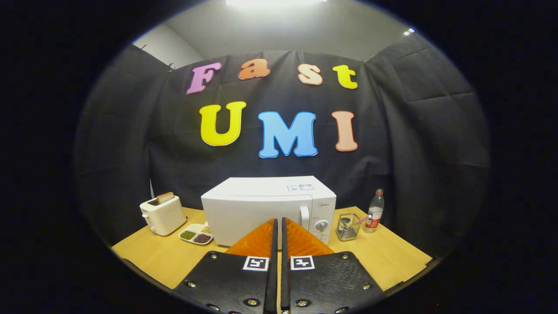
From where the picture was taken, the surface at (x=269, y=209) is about 15 in away.
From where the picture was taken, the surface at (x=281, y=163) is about 33 in away.
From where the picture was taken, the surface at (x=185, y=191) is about 30 in away.
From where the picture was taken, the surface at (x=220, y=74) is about 30 in away.
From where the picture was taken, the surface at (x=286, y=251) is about 3 in away.
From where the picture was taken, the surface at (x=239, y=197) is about 15 in away.
